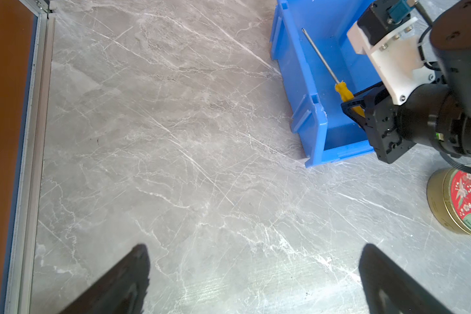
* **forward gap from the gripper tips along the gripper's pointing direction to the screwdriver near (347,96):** 9.6 inches
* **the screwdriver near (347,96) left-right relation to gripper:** right
